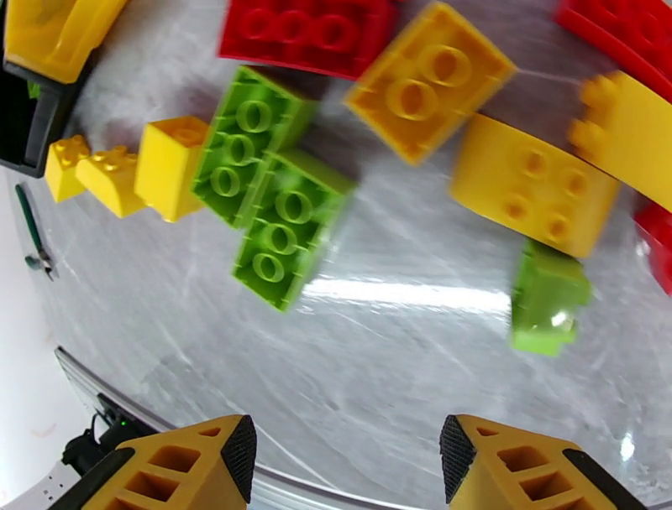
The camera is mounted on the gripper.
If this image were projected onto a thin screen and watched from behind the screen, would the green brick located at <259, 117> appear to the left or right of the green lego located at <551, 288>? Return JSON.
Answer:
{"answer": "right"}
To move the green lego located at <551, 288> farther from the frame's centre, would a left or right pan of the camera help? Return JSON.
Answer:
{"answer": "left"}
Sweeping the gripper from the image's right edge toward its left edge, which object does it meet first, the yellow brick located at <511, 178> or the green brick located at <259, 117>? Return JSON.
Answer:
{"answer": "the yellow brick"}
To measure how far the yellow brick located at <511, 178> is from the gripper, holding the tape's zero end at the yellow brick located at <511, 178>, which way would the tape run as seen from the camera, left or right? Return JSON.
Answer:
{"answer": "left"}
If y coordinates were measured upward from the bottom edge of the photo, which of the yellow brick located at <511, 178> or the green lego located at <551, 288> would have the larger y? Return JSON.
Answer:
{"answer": "the yellow brick"}
